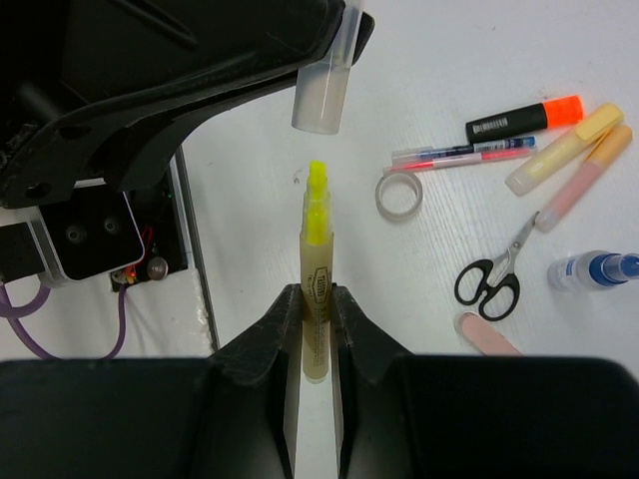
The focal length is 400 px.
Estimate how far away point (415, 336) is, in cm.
40.1
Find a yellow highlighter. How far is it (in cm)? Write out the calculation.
Location: (597, 124)
Opposite edges: (557, 139), (572, 158)
Span in pixels = √((572 − 557)² + (158 − 139)²) = 24 px
True span ≈ 2.3 cm
Depth = focal length × true span / span in pixels = 400 × 2.3 / 24 = 38.3 cm
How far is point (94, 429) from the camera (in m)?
0.030
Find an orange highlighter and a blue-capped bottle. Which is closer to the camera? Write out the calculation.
Orange highlighter: pixel (617, 139), depth ≈ 35.8 cm
Blue-capped bottle: pixel (593, 269), depth ≈ 28.4 cm
Comparison: 28.4 < 35.8
Closer: blue-capped bottle
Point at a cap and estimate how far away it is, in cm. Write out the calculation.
Location: (564, 112)
Opposite edges: (546, 115), (582, 107)
Span in pixels = √((582 − 546)² + (115 − 107)²) = 37 px
True span ≈ 3.3 cm
Depth = focal length × true span / span in pixels = 400 × 3.3 / 37 = 35.7 cm
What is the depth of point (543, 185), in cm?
38.6
